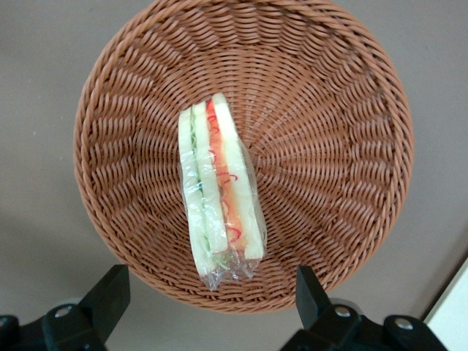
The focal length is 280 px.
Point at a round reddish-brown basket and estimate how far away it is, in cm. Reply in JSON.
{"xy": [312, 89], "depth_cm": 26.8}
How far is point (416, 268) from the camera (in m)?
0.32
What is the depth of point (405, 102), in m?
0.23
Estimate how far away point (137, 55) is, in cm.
23.6
